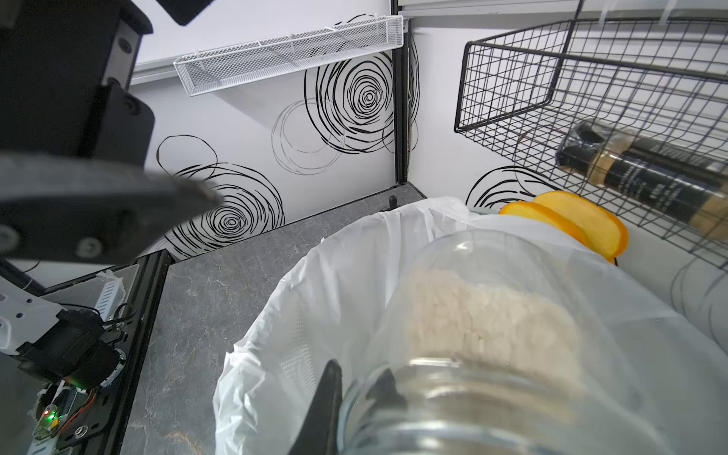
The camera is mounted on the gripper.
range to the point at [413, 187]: 79 centimetres
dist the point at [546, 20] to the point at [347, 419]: 48 centimetres
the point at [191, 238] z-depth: 72 centimetres
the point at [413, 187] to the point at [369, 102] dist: 27 centimetres
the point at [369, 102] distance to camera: 70 centimetres
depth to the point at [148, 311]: 56 centimetres
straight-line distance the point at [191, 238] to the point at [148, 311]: 21 centimetres
